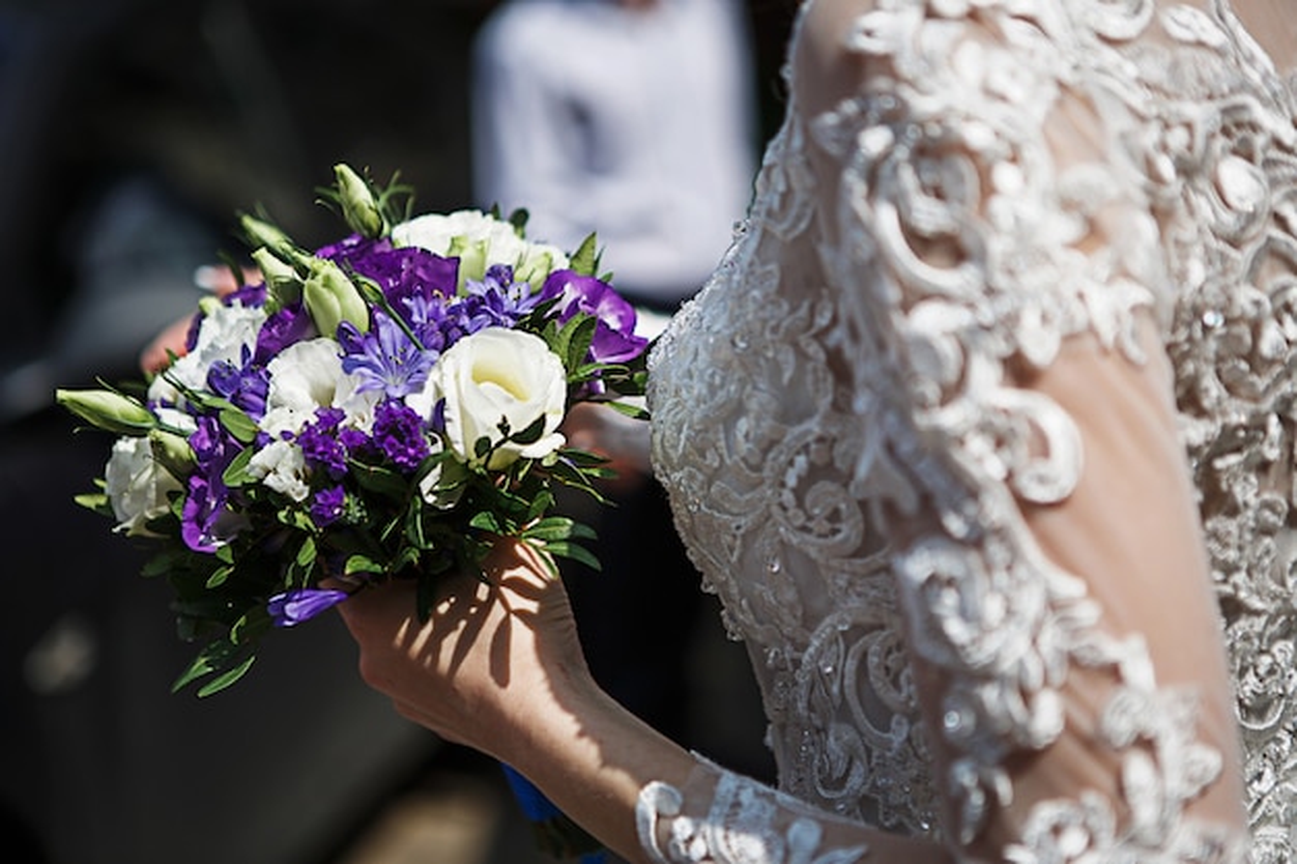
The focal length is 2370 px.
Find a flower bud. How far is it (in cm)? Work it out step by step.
Pixel: (108, 411)
Endpoints: (54, 394), (156, 425)
Apparent span = sqrt((156 - 54)^2 + (425 - 394)^2) = 107 px
Physical span: about 4.4 cm
Depth = focal length * physical span / apparent span = 2370 * 4.4 / 107 = 97.5 cm
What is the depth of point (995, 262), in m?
0.760
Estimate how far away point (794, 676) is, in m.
0.918
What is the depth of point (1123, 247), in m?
0.770
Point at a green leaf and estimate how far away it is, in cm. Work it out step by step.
Pixel: (214, 664)
Endpoints: (173, 684), (247, 649)
Apparent span = sqrt((247 - 173)^2 + (684 - 649)^2) = 82 px
Physical span: about 3.3 cm
Depth = focal length * physical span / apparent span = 2370 * 3.3 / 82 = 95.4 cm
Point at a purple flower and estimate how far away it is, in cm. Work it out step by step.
Pixel: (396, 268)
Endpoints: (318, 251), (456, 284)
Apparent span = sqrt((456 - 318)^2 + (284 - 251)^2) = 142 px
Physical span: about 5.9 cm
Depth = focal length * physical span / apparent span = 2370 * 5.9 / 142 = 98.5 cm
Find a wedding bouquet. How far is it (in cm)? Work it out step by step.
Pixel: (367, 427)
Endpoints: (143, 570), (603, 278)
Apparent span = sqrt((603 - 143)^2 + (570 - 278)^2) = 545 px
Physical span: about 21.7 cm
Depth = focal length * physical span / apparent span = 2370 * 21.7 / 545 = 94.4 cm
